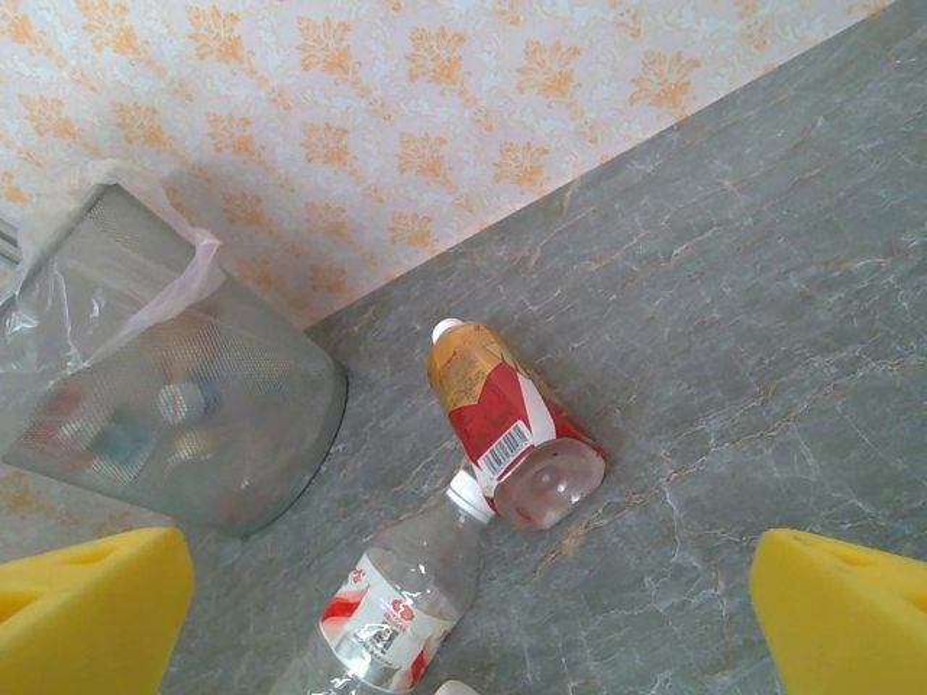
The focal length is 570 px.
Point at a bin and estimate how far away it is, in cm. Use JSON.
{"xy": [217, 407], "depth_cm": 46.5}
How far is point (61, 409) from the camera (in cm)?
39.8
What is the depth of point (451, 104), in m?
0.499
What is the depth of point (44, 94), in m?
0.540
